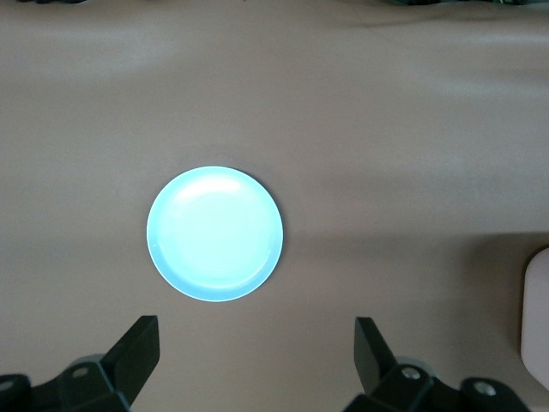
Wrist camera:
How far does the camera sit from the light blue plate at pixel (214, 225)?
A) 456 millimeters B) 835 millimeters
A)
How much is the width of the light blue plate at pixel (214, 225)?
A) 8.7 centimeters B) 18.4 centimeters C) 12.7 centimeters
B)
